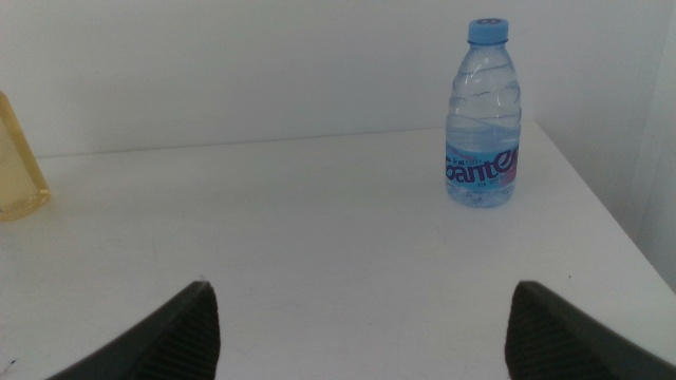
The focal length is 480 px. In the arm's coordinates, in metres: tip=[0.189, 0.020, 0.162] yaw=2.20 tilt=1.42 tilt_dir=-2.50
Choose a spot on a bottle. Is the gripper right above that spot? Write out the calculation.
Bottle: pixel (484, 103)
Where the gripper would land: below the picture
Error right in the picture ≈ 0.111 m
Error up in the picture ≈ 0.300 m
Picture right, in the arm's axes = (cos(yaw), sin(yaw)) = (cos(2.20), sin(2.20)) = (-0.589, 0.808)
Picture up, in the arm's axes = (-sin(yaw), cos(yaw)) = (-0.808, -0.589)
Move = error right × picture right + error up × picture up = 0.111 × (-0.589, 0.808) + 0.300 × (-0.808, -0.589) = (-0.308, -0.087) m
New position = tip + move = (0.189, 0.020) + (-0.308, -0.087) = (-0.119, -0.067) m
Distance to move = √((-0.308)² + (-0.087)²) = 0.320 m
Lined up (within 0.02 m)? 0.320 ≥ 0.02, so no
